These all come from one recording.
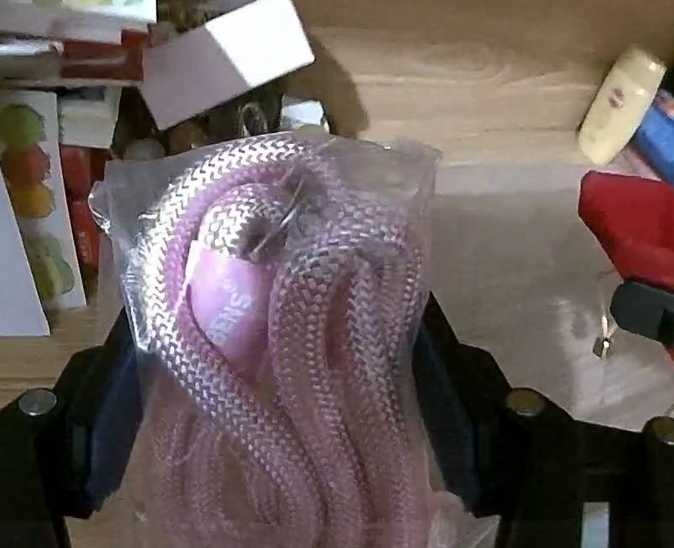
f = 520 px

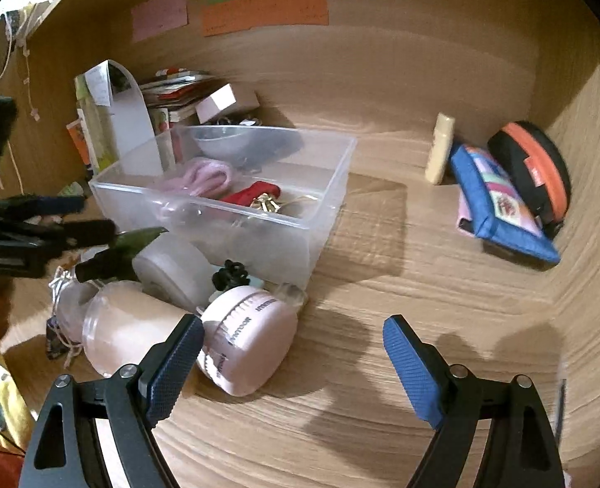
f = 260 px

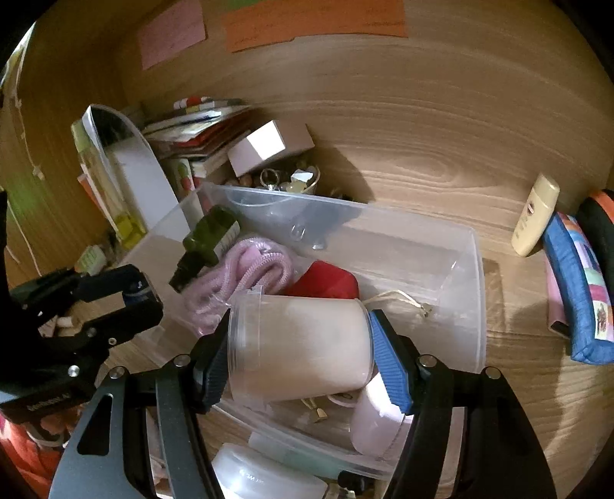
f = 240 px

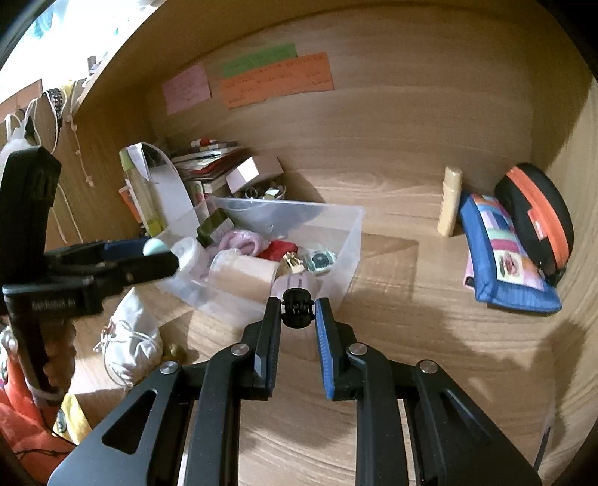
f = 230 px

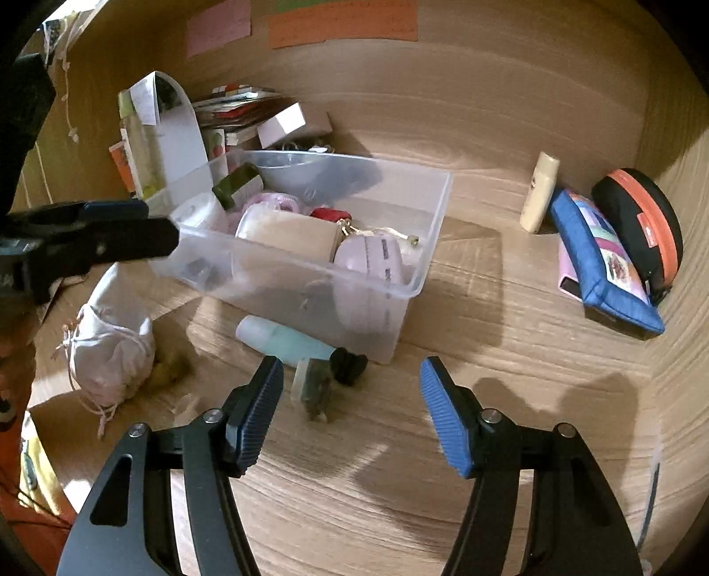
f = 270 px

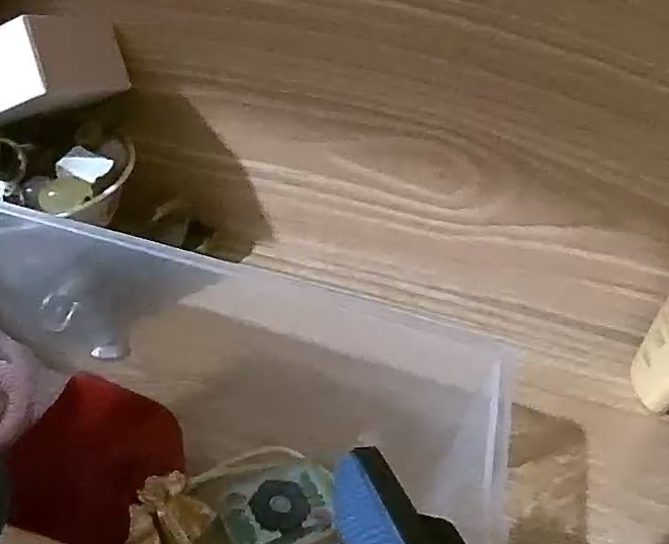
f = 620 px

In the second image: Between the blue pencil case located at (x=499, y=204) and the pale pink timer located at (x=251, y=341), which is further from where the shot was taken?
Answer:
The farther one is the blue pencil case.
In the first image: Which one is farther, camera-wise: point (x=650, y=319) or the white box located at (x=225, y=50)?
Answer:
It's the white box located at (x=225, y=50).
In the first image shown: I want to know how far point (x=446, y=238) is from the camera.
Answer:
Its depth is about 0.290 m.
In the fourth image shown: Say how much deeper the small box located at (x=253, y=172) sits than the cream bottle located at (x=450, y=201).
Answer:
0.089 m farther.
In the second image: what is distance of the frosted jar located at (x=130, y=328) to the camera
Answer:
The frosted jar located at (x=130, y=328) sits about 0.112 m away.
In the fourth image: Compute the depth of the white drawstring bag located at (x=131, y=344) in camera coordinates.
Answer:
It's about 0.183 m away.
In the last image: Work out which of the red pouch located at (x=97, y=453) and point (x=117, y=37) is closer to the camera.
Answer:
The red pouch located at (x=97, y=453) is nearer the lens.
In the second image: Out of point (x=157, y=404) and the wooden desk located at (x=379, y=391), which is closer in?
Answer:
Point (x=157, y=404), it seems.
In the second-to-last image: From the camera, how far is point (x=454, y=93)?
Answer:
The depth is 0.243 m.
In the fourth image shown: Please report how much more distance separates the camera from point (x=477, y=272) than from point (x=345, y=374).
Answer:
About 0.105 m further away.
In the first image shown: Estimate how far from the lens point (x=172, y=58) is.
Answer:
0.180 m from the camera.
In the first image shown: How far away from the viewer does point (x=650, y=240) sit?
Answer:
0.159 m or so.
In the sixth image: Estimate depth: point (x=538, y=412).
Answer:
Close to 0.259 m.
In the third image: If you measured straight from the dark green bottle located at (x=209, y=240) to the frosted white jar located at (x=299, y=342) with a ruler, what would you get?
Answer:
About 0.143 m, straight-line.
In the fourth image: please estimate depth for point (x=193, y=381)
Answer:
Looks like 0.065 m.
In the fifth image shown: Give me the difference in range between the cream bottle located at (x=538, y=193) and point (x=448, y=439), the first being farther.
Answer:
The cream bottle located at (x=538, y=193) sits 0.166 m further back.
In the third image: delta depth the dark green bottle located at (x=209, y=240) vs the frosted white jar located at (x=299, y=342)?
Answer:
Around 0.104 m deeper.
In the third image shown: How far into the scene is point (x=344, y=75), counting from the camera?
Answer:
It's roughly 0.194 m from the lens.
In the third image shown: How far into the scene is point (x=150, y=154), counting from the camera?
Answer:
About 0.189 m.
